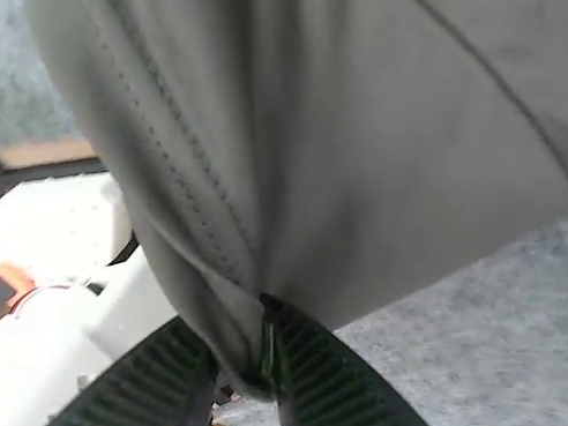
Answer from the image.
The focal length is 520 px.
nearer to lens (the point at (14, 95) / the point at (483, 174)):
the point at (483, 174)
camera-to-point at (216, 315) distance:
12.0 cm
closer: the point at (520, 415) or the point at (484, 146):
the point at (484, 146)
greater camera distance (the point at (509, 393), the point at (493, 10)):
the point at (509, 393)
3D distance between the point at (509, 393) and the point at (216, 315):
13.6 cm
